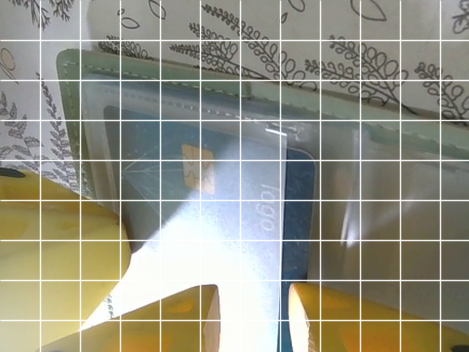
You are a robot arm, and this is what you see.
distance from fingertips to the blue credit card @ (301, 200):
0.030 m
